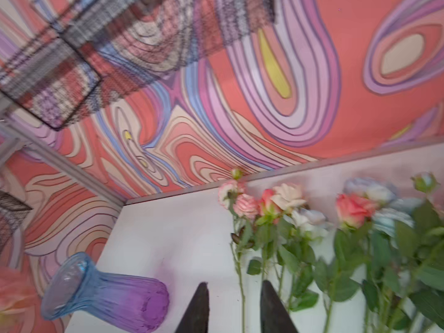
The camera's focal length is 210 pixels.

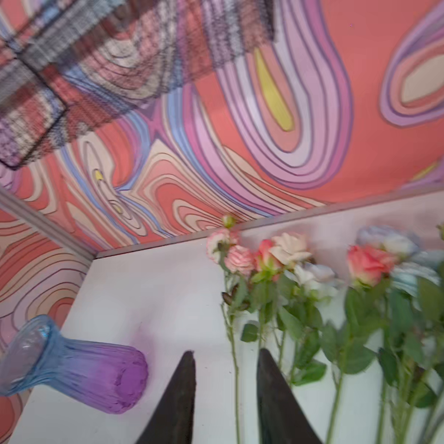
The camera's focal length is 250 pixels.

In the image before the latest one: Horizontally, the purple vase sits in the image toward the left.
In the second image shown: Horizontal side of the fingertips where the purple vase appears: left
